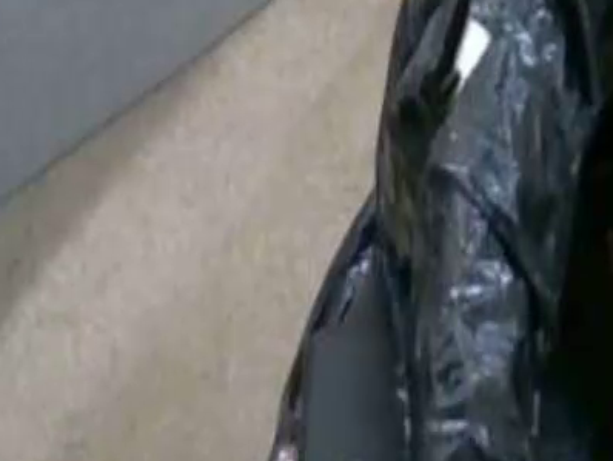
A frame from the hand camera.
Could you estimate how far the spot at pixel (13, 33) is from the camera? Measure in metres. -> 0.589 m from the camera.
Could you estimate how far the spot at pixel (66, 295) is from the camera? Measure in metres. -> 0.607 m from the camera.
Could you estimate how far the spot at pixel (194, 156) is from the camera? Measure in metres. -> 0.701 m from the camera.
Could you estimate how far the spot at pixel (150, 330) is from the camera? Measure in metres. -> 0.593 m from the camera.
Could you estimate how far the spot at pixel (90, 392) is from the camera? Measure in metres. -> 0.559 m from the camera.
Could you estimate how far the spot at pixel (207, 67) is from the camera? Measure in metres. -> 0.769 m from the camera.
